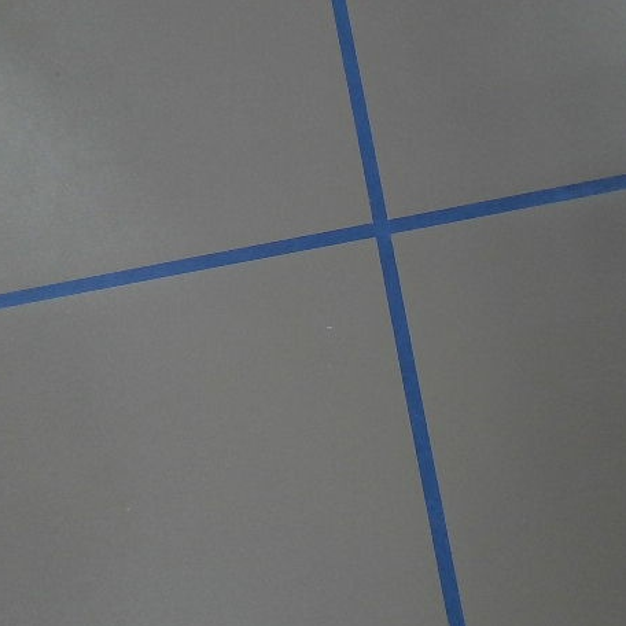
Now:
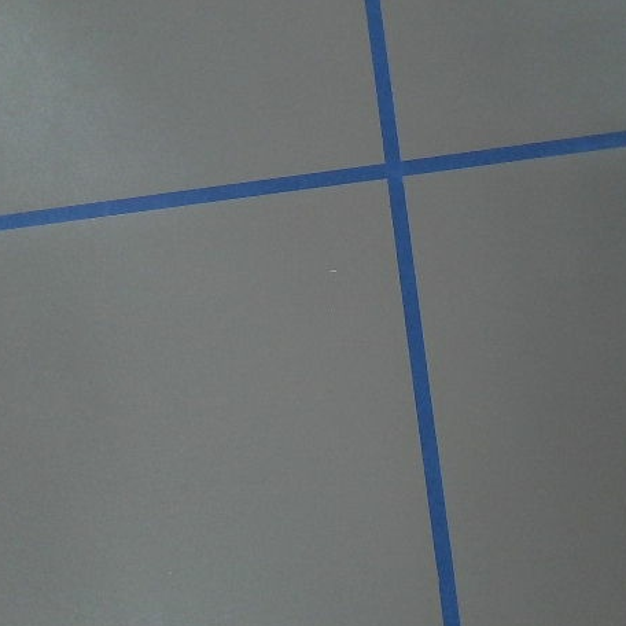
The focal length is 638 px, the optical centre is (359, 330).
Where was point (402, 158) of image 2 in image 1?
[389, 217]
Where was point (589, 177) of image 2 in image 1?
[568, 225]
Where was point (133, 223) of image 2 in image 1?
[136, 292]
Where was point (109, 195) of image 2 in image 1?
[111, 267]
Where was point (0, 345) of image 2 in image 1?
[12, 417]
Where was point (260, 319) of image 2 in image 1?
[260, 378]
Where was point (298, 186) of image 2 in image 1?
[291, 248]
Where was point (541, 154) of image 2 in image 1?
[521, 205]
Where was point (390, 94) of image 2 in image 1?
[374, 157]
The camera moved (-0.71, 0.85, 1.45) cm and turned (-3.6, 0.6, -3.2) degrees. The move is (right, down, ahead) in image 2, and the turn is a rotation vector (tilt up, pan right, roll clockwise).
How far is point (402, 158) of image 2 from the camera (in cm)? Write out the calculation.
Same point in image 1: (389, 217)
Lens distortion: small
With the camera's turn undone = (389, 217) rotated by (3.6, -0.6, 3.2) degrees = (390, 177)
Disparity in y = 177 - 158 = 19 px
Pixels from centre = 177 - 330 = -153 px
Depth = (focal length × move down - pixels from centre × move ahead) / disparity = (638 × 0.85 - (-153) × 1.45) / 19 = (542.3 - (-221.85)) / 19 = 764.15 / 19 = 40.2 cm
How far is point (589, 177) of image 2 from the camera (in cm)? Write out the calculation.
Same point in image 1: (568, 225)
Lens distortion: small
With the camera's turn undone = (568, 225) rotated by (3.6, -0.6, 3.2) degrees = (570, 196)
Disparity in x = 570 - 589 = -19 px
Pixels from centre = 570 - 359 = 211 px
Depth = (focal length × move right - pixels from centre × move ahead) / disparity = (638 × (-0.71) - 211 × 1.45) / (-19) = (-452.98 - 305.95) / (-19) = -758.93 / (-19) = 39.9 cm
